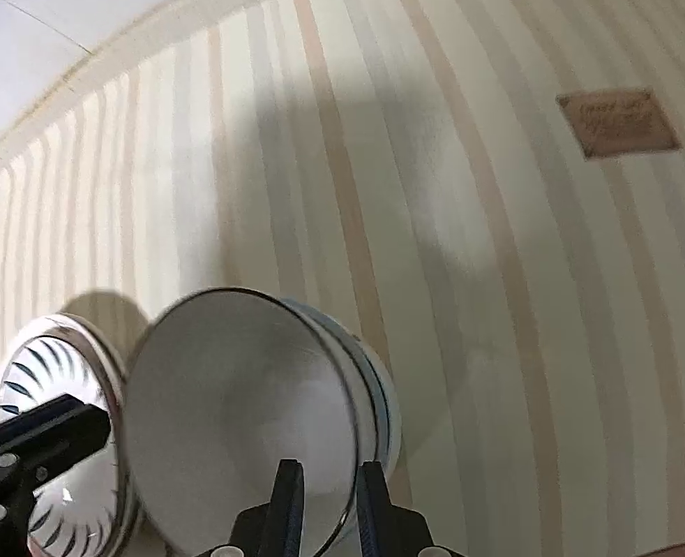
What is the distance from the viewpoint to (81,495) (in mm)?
241

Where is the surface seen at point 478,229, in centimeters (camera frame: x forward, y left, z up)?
(22.8, -7.4, 2.8)

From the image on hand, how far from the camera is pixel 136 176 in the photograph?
322 millimetres

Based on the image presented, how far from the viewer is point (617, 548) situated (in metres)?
0.16

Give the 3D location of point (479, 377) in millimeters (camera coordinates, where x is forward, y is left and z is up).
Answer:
(210, -71, -49)

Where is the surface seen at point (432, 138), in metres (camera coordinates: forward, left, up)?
(0.248, -0.053, 0.086)

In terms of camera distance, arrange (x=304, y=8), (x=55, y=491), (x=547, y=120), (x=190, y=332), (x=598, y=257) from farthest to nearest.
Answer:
(x=304, y=8) > (x=55, y=491) > (x=547, y=120) > (x=598, y=257) > (x=190, y=332)

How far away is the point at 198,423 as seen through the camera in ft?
0.55

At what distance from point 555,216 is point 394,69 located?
14.3 centimetres

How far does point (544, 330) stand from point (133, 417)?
0.659 ft

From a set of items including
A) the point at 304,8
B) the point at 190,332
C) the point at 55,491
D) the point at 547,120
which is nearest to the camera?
the point at 190,332

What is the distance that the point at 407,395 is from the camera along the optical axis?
0.22 metres

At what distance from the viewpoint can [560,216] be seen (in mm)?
215

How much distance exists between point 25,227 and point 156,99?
204mm

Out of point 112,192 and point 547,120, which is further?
point 112,192

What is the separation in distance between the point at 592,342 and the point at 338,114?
0.21 metres

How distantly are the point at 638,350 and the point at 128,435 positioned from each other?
251 mm

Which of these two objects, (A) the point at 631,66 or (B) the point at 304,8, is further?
(B) the point at 304,8

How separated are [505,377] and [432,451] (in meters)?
0.06

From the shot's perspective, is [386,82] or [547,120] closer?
[547,120]

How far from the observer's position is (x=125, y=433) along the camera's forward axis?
0.16 metres

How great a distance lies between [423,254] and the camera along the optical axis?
234mm

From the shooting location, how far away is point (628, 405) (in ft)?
0.60
